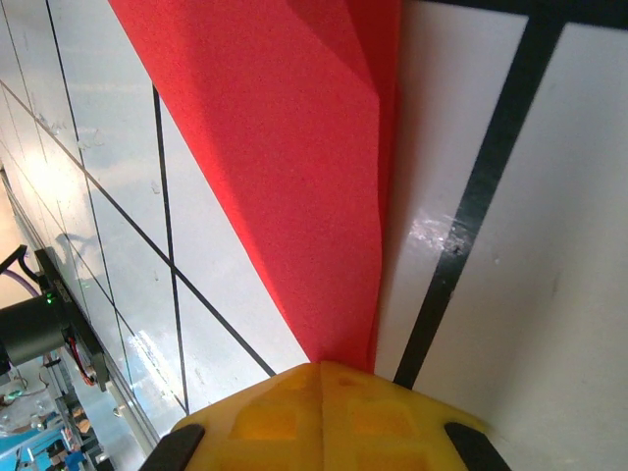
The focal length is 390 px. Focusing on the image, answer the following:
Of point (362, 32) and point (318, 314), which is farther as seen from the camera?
point (318, 314)

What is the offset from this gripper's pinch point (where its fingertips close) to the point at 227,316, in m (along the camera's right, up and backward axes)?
(-0.030, 0.009, -0.034)

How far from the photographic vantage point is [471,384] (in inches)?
2.48

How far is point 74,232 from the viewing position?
288 mm

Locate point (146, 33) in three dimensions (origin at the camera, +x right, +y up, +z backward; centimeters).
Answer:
(-4.0, 5.0, -9.3)

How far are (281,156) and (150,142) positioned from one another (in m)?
0.076

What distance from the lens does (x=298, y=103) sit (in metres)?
0.065

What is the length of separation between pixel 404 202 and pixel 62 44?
18.1cm

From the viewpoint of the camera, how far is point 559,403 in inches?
2.09

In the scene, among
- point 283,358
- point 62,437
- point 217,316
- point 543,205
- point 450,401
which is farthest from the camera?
point 62,437

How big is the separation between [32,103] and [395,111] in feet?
0.938

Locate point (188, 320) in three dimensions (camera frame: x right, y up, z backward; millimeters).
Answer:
(-51, -33, -157)

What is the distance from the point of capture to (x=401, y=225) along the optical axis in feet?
0.208

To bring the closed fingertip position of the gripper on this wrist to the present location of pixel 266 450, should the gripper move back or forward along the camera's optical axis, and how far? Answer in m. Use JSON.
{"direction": "back", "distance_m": 0.035}

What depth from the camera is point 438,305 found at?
0.063 meters

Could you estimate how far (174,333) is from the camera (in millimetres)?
177

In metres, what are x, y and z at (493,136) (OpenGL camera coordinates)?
(0.023, 0.013, -0.049)

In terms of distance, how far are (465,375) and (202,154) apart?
0.074m

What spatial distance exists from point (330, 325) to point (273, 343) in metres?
0.034

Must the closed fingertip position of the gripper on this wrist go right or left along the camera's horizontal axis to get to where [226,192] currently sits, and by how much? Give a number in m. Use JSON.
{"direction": "left", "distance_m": 0.023}

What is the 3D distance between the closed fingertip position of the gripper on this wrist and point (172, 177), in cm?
7.9

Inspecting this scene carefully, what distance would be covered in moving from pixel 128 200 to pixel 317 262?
122 millimetres

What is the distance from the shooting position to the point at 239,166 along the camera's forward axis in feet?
0.272

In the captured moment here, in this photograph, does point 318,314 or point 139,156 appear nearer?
point 318,314

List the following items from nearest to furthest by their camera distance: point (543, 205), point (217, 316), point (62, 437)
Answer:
point (543, 205) < point (217, 316) < point (62, 437)

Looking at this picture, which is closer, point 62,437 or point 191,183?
point 191,183

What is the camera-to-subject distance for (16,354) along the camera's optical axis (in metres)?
0.386
